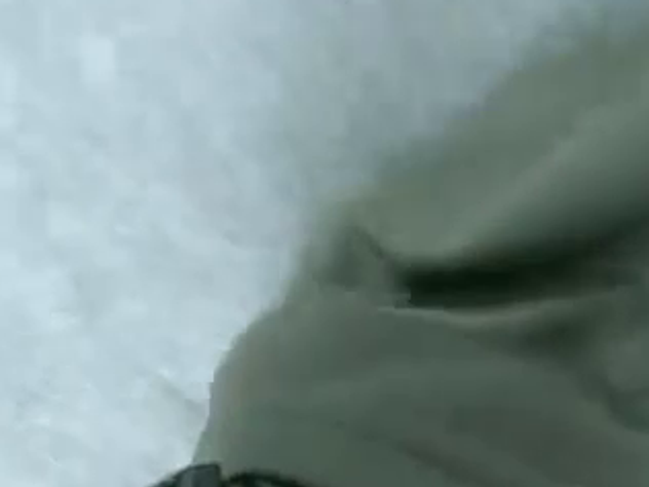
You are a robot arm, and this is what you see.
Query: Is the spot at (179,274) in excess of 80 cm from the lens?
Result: nope
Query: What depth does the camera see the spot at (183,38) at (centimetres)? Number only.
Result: 33.9
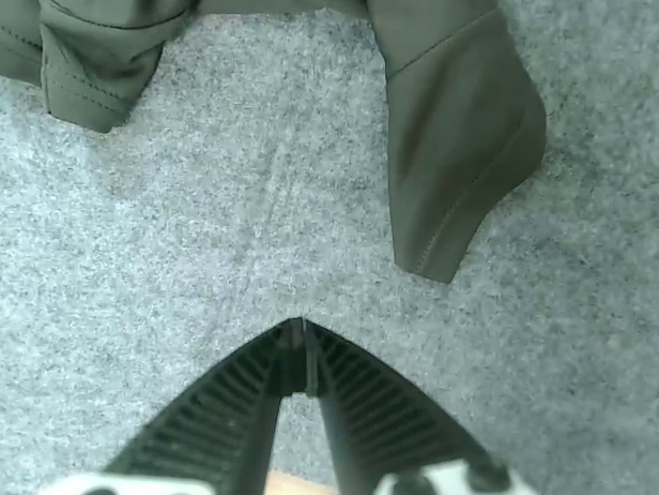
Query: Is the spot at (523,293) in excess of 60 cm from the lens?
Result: nope
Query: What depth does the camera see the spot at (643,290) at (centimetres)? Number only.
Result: 23.4
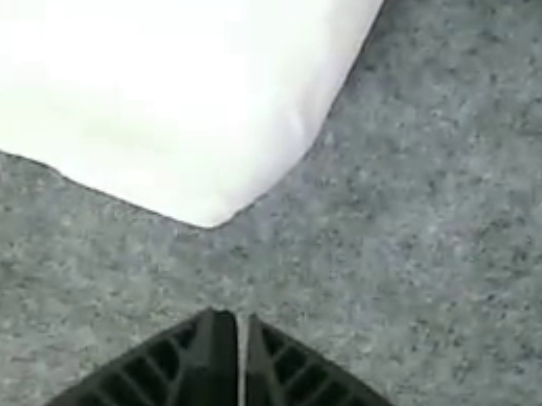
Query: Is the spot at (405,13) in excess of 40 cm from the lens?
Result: nope
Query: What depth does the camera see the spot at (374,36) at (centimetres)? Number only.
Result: 18.1
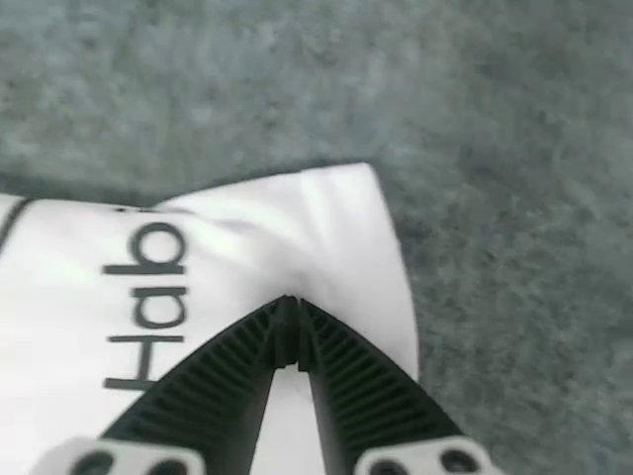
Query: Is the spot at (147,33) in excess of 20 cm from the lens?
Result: nope
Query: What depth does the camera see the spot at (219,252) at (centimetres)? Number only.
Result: 11.5
